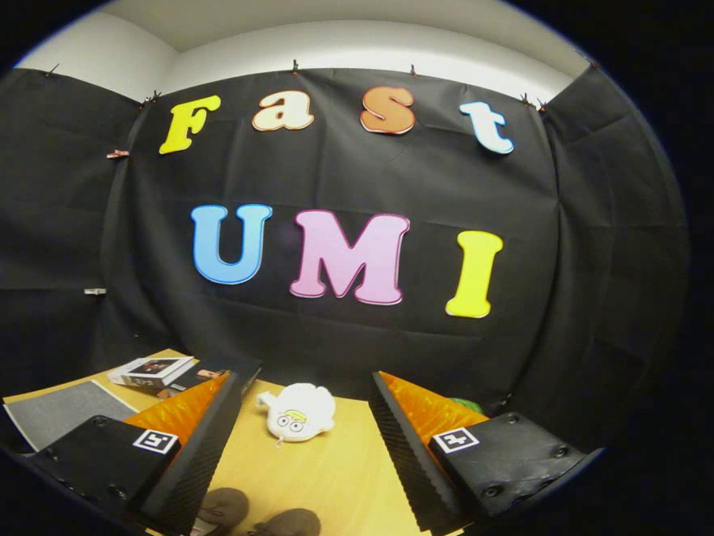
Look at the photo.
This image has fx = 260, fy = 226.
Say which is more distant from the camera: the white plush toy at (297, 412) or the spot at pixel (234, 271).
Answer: It would be the spot at pixel (234, 271).
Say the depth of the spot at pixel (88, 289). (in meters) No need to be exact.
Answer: It's roughly 0.74 m from the lens.
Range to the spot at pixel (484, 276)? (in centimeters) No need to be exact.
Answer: 83 cm from the camera.
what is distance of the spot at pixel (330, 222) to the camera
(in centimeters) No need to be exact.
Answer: Estimated at 85 cm.
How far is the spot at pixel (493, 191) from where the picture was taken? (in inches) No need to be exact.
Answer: Estimated at 32 in.
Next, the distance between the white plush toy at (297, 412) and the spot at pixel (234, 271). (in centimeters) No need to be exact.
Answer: Looks like 61 cm.
